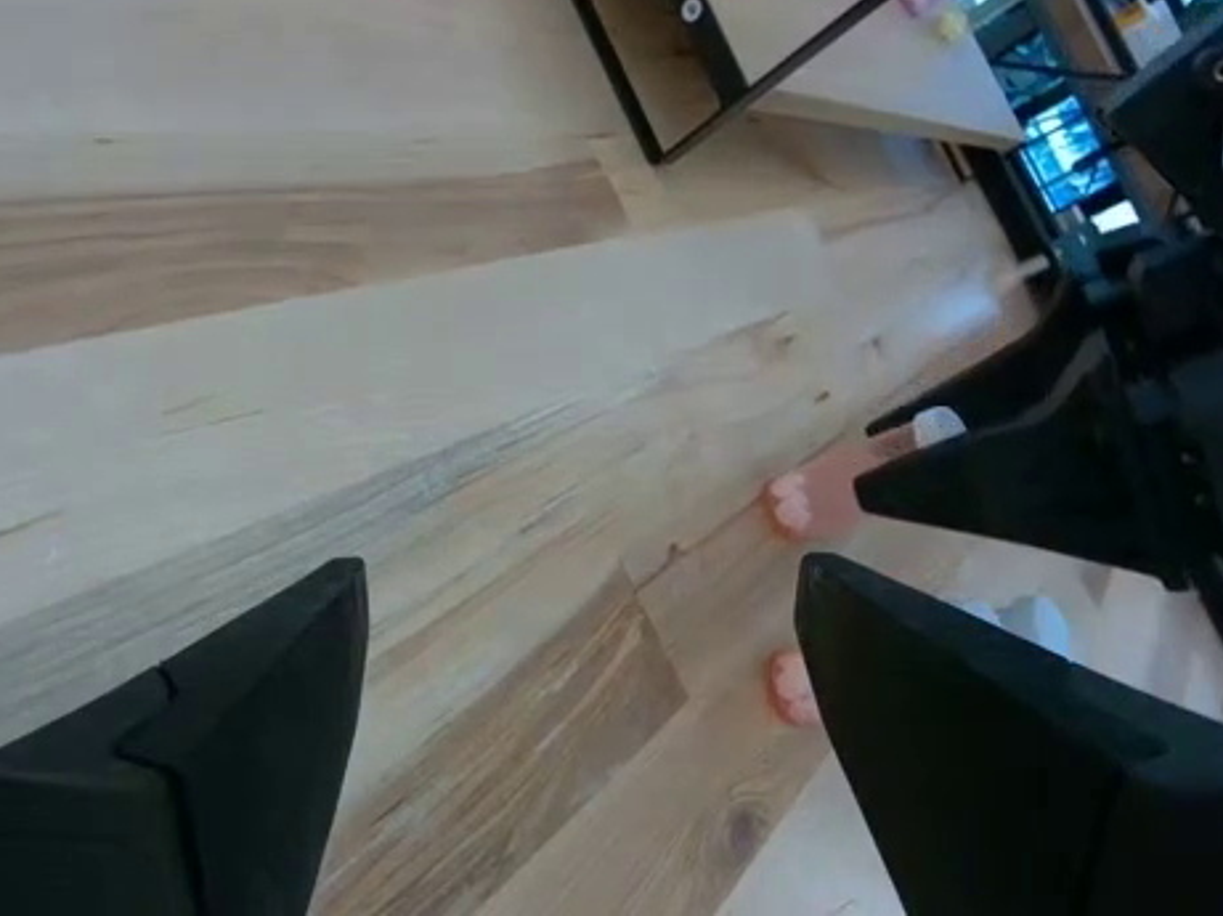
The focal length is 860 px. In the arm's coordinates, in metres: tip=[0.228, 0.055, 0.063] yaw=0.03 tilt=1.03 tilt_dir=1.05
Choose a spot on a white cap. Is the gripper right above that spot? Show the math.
White cap: pixel (935, 415)
Spot straight below the gripper: (288, 692)
Error right in the image ≈ 0.177 m
Error up in the image ≈ 0.098 m
Image right, in the arm's axes = (cos(yaw), sin(yaw)) = (cos(0.03), sin(0.03)) = (1.000, 0.030)
Image up, in the arm's axes = (-sin(yaw), cos(yaw)) = (-0.030, 1.000)
Move = error right * image right + error up * image up = 0.177 * (1.000, 0.030) + 0.098 * (-0.030, 1.000) = (0.174, 0.103) m
New position = tip + move = (0.228, 0.055) + (0.174, 0.103) = (0.402, 0.158) m
Length of the move = sqrt(0.174^2 + 0.103^2) = 0.202 m
Lined up (within 0.02 m)? 0.202 >= 0.02, so no
